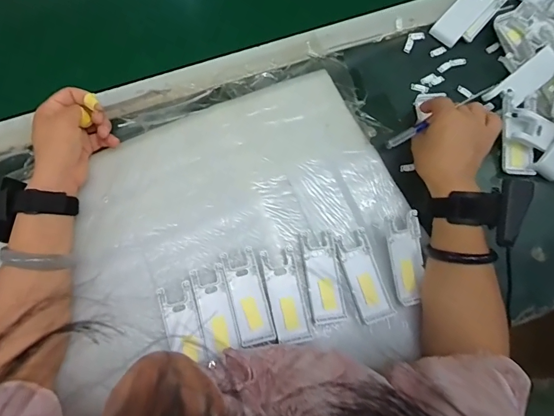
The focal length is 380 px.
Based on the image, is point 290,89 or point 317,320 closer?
point 317,320

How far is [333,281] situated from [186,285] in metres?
0.171

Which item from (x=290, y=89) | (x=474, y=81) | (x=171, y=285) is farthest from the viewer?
(x=474, y=81)

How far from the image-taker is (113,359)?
40.2cm

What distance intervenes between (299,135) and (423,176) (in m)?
0.153

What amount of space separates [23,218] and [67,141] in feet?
0.299

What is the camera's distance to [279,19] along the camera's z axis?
0.721 metres

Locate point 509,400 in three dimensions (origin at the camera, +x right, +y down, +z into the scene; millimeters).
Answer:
(197, 164, 343)

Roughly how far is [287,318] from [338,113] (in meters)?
0.265

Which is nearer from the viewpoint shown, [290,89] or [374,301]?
[374,301]

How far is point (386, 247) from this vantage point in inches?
18.01

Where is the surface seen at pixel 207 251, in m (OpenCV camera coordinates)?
(-0.082, 0.051, 0.438)

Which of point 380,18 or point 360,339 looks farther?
point 380,18

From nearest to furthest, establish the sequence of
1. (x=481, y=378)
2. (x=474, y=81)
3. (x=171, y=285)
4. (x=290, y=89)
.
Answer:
(x=481, y=378), (x=171, y=285), (x=290, y=89), (x=474, y=81)

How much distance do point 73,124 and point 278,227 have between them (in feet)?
0.846

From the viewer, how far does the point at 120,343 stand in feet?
1.342

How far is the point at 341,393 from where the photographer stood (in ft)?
0.989

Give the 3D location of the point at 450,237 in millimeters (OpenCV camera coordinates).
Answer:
(191, 32, 439)

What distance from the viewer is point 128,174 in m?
0.450

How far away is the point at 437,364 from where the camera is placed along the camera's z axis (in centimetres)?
34.4

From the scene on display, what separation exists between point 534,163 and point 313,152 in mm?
284

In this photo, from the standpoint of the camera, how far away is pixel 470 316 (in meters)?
0.419

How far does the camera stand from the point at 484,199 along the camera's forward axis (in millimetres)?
413
